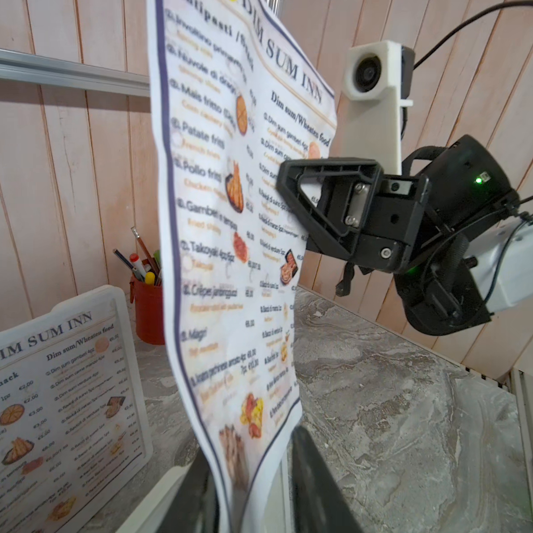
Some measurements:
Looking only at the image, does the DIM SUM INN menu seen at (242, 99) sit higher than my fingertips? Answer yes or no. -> yes
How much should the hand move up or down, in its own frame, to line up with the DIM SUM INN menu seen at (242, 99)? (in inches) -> up 3.6 in
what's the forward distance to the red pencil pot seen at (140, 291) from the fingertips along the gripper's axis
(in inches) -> 13.9 in
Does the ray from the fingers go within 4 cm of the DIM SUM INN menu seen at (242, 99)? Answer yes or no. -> no
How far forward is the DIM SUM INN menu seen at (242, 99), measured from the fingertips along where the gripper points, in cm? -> 8.1 cm
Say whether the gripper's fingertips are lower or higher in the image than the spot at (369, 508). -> higher
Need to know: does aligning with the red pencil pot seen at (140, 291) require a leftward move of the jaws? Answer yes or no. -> yes
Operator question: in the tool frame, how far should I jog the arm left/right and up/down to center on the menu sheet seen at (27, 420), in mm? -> left 185 mm; down 122 mm
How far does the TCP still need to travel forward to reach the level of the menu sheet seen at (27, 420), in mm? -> 103 mm
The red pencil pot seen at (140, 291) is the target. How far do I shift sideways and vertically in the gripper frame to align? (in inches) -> left 7.3 in; down 6.2 in
